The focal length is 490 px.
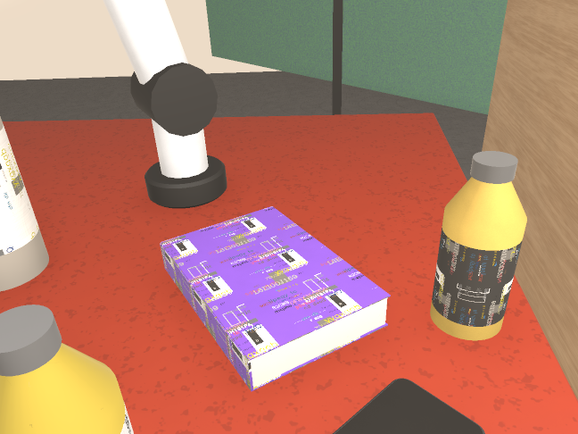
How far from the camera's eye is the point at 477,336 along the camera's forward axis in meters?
0.408

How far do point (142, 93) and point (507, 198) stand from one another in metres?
0.426

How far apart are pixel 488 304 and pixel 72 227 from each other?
0.483m

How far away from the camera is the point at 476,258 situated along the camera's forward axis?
37.3cm

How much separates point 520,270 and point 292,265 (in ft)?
1.489

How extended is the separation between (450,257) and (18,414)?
12.21 inches

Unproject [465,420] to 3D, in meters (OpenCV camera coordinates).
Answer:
(0.119, 0.137, 0.333)

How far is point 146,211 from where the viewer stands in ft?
2.084

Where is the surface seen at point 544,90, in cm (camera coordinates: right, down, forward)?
(34.2, -16.9, 68.2)

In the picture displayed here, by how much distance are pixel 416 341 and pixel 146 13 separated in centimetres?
43.4

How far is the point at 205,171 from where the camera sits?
2.136 ft

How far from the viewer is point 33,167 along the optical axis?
0.786m

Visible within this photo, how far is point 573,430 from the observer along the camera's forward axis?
0.334m

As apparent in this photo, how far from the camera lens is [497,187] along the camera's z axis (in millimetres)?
360

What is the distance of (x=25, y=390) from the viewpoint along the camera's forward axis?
19.7cm

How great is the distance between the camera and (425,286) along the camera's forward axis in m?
0.476

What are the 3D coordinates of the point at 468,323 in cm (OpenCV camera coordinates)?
(14.6, 8.7, 40.3)

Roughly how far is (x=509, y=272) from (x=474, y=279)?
0.089 ft
